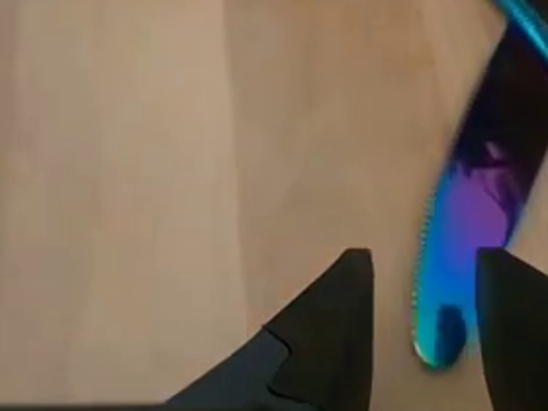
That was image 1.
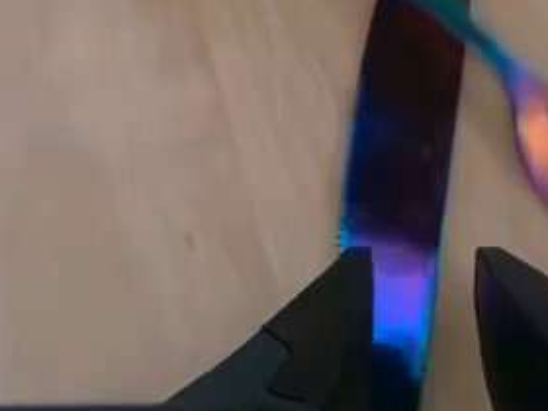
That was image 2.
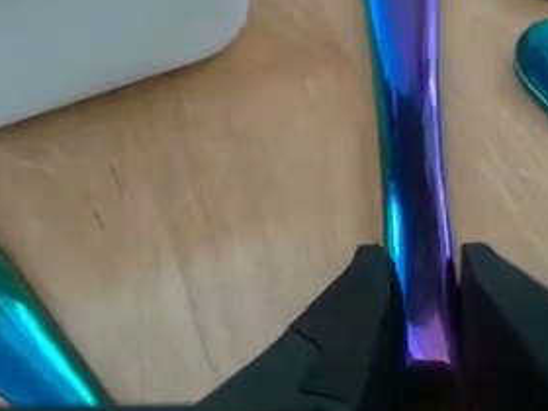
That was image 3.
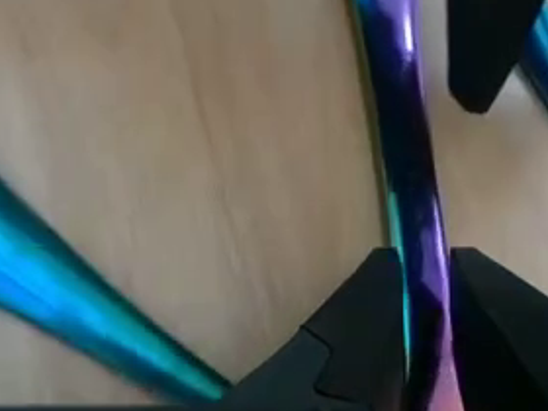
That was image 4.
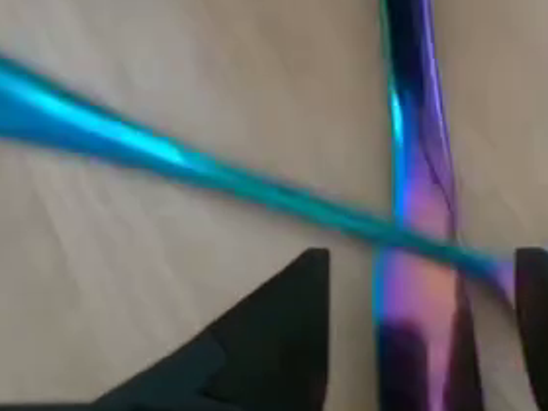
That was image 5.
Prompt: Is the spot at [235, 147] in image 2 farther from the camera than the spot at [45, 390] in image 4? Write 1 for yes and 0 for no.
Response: 1

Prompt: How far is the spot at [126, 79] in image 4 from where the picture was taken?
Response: Around 4.4 in

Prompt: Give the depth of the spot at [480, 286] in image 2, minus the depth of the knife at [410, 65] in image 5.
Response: -1.6 in

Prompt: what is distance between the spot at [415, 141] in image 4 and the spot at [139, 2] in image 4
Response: Around 2.2 in

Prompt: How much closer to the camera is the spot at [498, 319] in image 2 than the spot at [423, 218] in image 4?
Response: 1.0 in

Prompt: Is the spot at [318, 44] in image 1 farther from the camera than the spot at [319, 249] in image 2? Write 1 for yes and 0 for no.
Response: 1

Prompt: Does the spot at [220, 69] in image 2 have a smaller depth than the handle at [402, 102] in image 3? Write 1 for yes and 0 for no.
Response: 0

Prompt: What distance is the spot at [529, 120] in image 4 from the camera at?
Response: Around 5.4 in

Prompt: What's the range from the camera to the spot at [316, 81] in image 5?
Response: Around 5.7 in

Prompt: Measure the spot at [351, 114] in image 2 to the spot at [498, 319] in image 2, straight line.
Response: Around 2.1 in

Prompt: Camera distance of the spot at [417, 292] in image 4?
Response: Around 4.3 in

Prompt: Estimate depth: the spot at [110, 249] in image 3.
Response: Around 4.6 in

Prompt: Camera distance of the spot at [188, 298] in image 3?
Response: Around 4.4 in

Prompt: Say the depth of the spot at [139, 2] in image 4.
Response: Around 4.6 in

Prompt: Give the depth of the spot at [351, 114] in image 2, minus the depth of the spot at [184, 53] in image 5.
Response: -0.9 in

